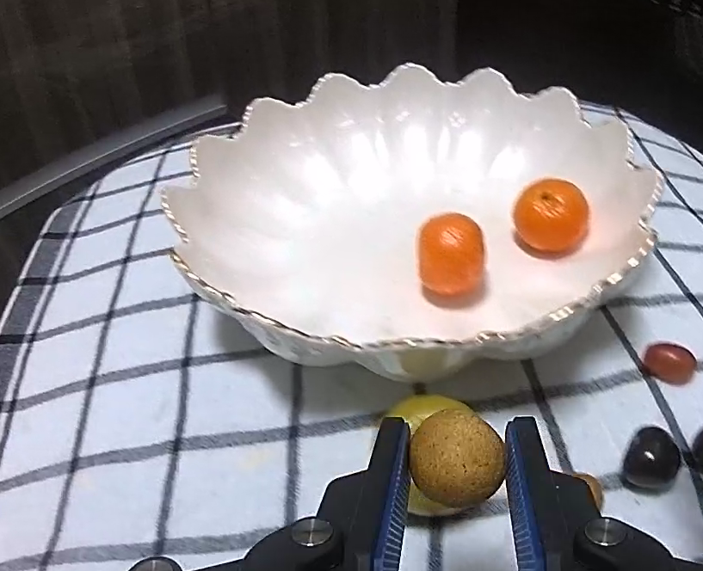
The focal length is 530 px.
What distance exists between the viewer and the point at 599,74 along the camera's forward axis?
611 millimetres

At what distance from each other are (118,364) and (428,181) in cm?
24.7

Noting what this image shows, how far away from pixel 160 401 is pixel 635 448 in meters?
0.231

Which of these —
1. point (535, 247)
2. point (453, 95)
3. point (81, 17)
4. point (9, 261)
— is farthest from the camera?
point (9, 261)

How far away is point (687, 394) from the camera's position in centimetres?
22.2

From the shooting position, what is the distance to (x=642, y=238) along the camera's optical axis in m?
0.220

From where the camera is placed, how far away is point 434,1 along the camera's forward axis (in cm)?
79.6

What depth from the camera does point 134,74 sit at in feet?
2.068

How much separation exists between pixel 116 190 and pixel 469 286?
0.326 meters

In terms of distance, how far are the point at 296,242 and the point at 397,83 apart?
154 mm

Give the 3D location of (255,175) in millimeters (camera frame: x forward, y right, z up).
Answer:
(355, -67, 74)

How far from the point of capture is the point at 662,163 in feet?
1.231

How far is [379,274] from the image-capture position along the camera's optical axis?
31.2 cm

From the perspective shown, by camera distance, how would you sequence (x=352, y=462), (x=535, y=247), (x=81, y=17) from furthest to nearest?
1. (x=81, y=17)
2. (x=535, y=247)
3. (x=352, y=462)

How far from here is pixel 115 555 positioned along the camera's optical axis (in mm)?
199

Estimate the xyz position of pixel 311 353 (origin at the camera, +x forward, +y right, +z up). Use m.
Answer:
(0.220, -0.017, -0.028)

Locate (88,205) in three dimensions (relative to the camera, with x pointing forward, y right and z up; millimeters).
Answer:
(418, -232, 69)

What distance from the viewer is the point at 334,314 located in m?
0.289

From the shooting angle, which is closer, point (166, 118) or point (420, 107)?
point (420, 107)

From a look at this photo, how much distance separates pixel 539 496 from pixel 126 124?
72.6cm

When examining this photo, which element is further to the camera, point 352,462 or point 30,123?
point 30,123

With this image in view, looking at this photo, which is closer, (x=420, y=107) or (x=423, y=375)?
(x=423, y=375)

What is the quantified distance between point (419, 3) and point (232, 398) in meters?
0.763
